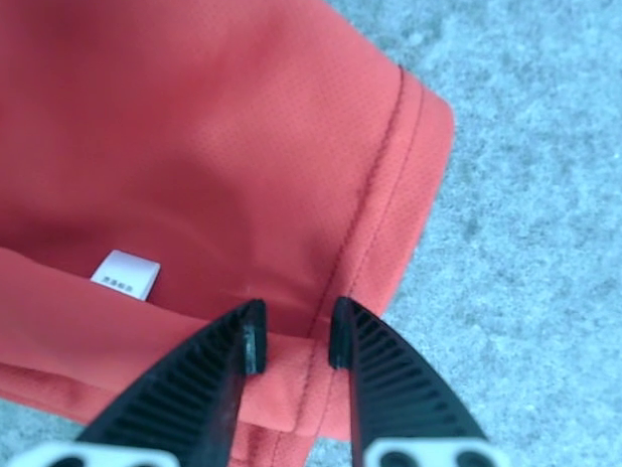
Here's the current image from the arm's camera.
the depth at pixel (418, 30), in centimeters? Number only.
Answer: 13.8
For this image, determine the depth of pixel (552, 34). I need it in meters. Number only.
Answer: 0.139
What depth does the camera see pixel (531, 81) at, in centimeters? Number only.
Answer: 14.1
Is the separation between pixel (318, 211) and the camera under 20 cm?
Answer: yes
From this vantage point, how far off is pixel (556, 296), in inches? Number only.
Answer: 6.0
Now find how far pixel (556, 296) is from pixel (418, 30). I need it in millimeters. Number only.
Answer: 96
